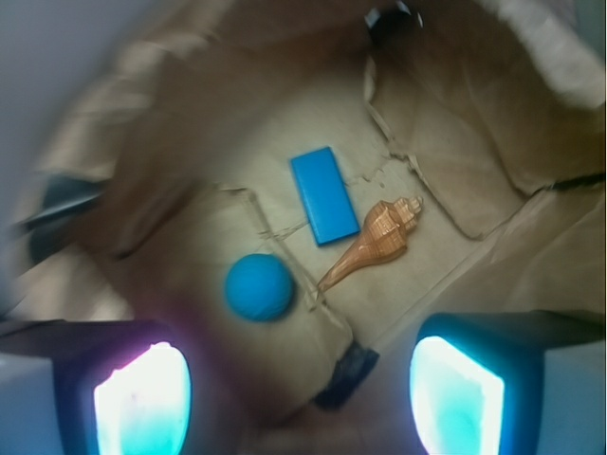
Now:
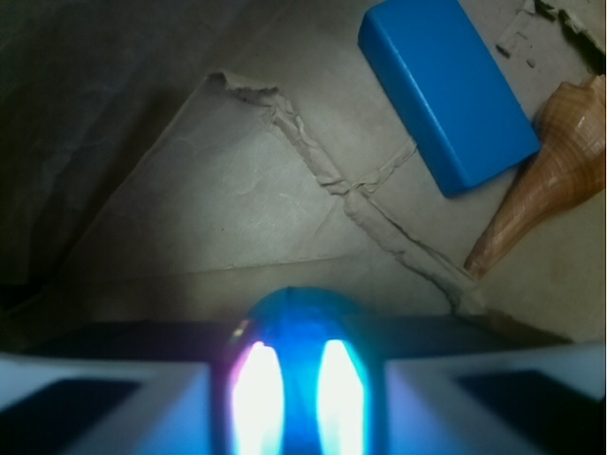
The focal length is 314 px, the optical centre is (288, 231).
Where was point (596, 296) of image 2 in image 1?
[397, 314]
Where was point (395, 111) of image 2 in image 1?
[301, 203]
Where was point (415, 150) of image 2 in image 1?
[308, 222]
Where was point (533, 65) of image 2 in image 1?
[383, 186]
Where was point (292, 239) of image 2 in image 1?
[241, 254]
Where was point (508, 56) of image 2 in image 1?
[369, 181]
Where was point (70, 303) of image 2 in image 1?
[138, 266]
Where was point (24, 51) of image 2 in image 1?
[144, 165]
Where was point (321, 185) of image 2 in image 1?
[257, 233]
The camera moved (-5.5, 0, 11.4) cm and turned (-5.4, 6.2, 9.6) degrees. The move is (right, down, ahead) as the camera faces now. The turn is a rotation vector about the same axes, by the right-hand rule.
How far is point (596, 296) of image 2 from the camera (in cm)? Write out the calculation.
Match in image 1: (397, 314)
Lens distortion: too large to triangulate
Estimated depth ≈ 10.1 cm
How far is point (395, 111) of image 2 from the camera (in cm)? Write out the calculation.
Match in image 1: (301, 203)
Lens distortion: small
Corrected for the turn = (301, 203) rotated by (5.4, -6.2, -9.6) degrees = (260, 174)
Disparity in x = 260 - 395 = -135 px
Pixels from centre = 260 - 288 = -28 px
Depth = (focal length * move right - pixels from centre * move ahead) / disparity = (314 * (-5.5) - (-28) * 11.4) / (-135) = (-1727 - (-319.2)) / (-135) = -1407.8 / (-135) = 10.4 cm
